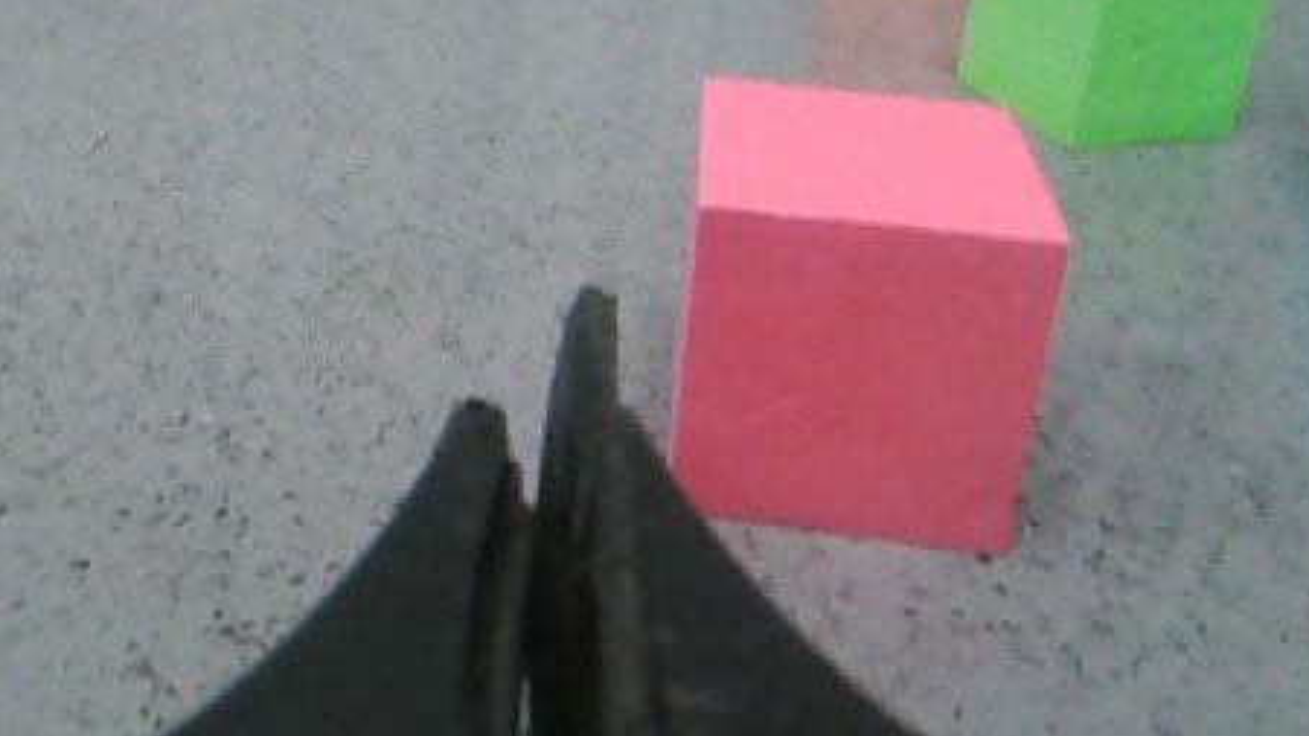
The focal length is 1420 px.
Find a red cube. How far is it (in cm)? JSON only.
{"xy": [877, 274], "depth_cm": 23.5}
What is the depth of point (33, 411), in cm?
27.4
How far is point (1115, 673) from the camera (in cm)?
22.7
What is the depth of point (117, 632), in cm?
22.1
